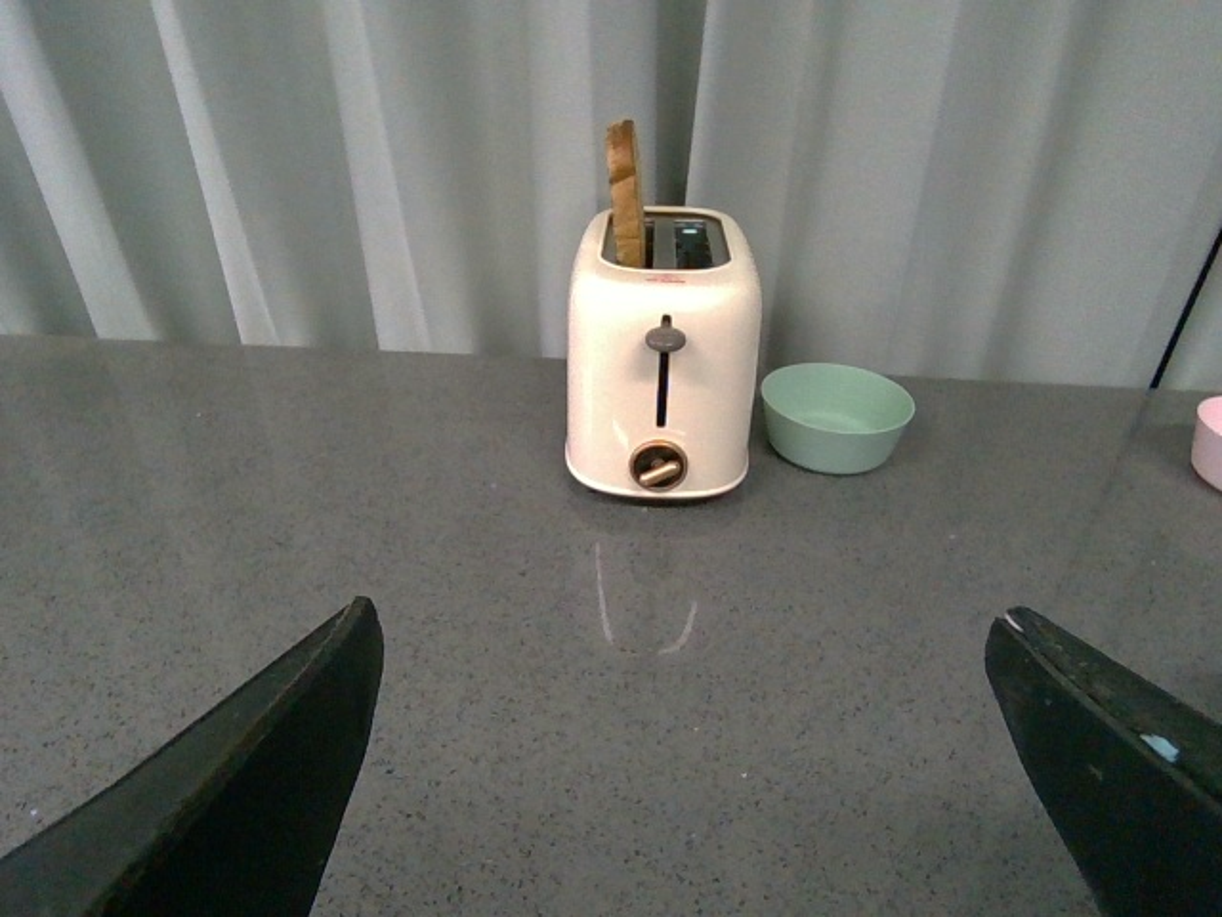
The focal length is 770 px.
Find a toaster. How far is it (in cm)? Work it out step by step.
Location: (663, 333)
Edge pixels: (567, 351), (756, 354)
Apparent size = sqrt((756 - 567)**2 + (354 - 351)**2) = 189 px
Physical size ~ 12.3 cm
Distance from the camera = focal length * physical size / apparent size = 770 * 12.3 / 189 = 50.1 cm
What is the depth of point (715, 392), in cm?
49.3
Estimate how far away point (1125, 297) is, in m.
0.695
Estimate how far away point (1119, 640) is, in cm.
44.4
